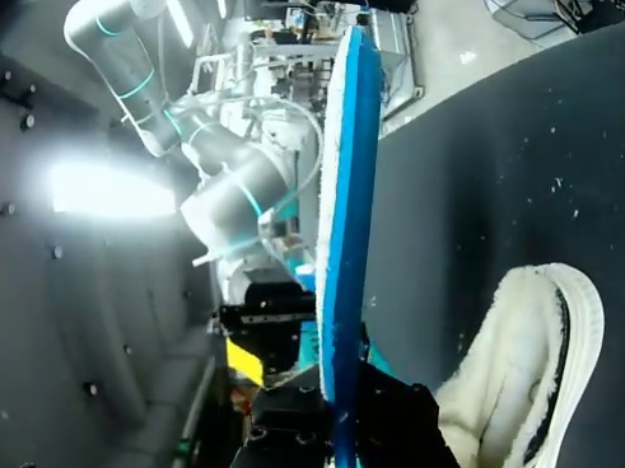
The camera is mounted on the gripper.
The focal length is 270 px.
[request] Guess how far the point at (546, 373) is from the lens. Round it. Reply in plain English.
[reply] The z-distance from the camera to the point at (546, 373) is 8 centimeters.
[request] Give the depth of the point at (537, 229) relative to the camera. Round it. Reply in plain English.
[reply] In camera coordinates, the point at (537, 229) has a depth of 14 centimeters.
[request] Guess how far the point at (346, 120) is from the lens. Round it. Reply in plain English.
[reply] In this image, the depth of the point at (346, 120) is roughly 7 centimeters.
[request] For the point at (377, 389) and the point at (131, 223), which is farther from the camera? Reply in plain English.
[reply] Of the point at (377, 389) and the point at (131, 223), the one sitting further away is the point at (131, 223).
